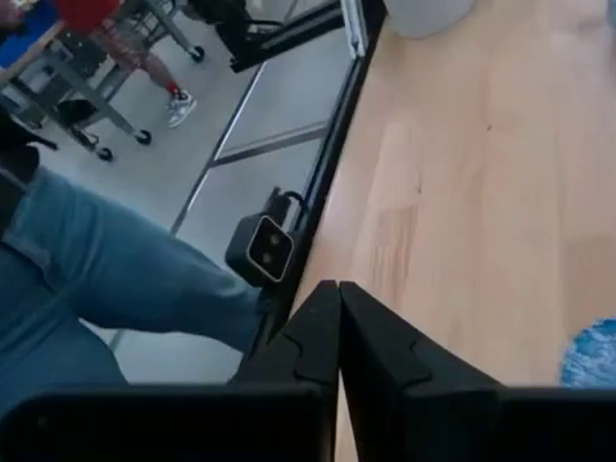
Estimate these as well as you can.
Please report the distance between the lens and the surface at (x=460, y=194). (Unit: millimetres)
Answer: 312 millimetres.
Give the depth of the surface at (x=467, y=172) relative to the camera. (Unit: millimetres)
Answer: 321 millimetres.
Which object lies further away from the lens, the surface at (x=289, y=152) or the surface at (x=205, y=78)?
Answer: The surface at (x=205, y=78).
Can you tell if the surface at (x=385, y=94) is more than 700 millimetres away from the camera?
Answer: No.
